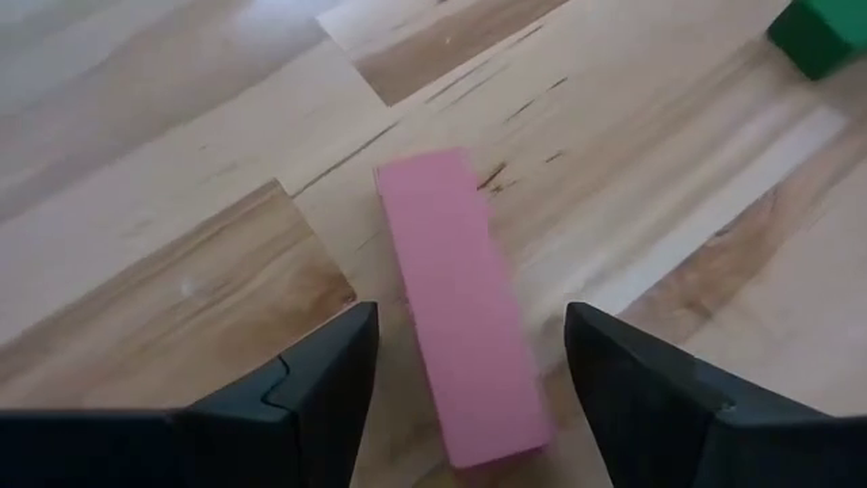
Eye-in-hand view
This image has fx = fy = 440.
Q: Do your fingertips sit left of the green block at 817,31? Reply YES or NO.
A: YES
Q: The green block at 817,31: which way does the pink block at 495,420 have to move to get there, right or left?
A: right
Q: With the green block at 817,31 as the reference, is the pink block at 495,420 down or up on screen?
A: down
